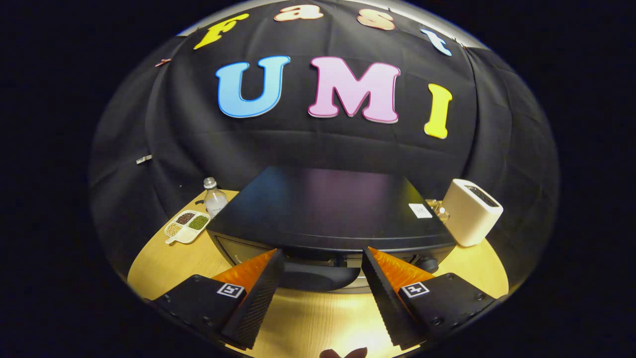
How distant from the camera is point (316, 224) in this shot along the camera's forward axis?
187 millimetres

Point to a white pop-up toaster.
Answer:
(471, 213)

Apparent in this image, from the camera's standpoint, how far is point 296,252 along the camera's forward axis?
156mm

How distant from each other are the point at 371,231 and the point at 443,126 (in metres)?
0.741

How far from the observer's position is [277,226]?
0.180m

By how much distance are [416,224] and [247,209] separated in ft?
0.751

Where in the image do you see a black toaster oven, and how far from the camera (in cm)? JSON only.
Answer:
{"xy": [328, 209], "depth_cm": 21.5}

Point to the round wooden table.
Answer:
(164, 263)

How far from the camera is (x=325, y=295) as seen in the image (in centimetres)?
24.3

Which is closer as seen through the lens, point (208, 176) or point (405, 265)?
point (405, 265)

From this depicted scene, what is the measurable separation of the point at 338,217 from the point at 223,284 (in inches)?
6.20

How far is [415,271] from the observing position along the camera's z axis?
3.36 inches

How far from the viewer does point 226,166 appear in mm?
641

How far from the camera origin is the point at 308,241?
0.160m

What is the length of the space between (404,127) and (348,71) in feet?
1.128

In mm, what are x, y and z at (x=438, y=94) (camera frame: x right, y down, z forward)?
(534, -484, 483)

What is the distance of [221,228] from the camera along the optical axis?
0.546 feet

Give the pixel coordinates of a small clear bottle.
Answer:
(215, 198)

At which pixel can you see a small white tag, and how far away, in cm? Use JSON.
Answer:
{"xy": [420, 211], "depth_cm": 21.0}

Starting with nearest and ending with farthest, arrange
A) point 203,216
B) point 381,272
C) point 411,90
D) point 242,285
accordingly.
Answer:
point 242,285
point 381,272
point 203,216
point 411,90

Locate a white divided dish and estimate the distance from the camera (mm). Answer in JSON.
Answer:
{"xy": [188, 226], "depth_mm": 359}

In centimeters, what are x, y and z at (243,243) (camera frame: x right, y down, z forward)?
(-9.2, 7.6, 16.2)

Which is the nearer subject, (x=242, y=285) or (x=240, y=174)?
(x=242, y=285)
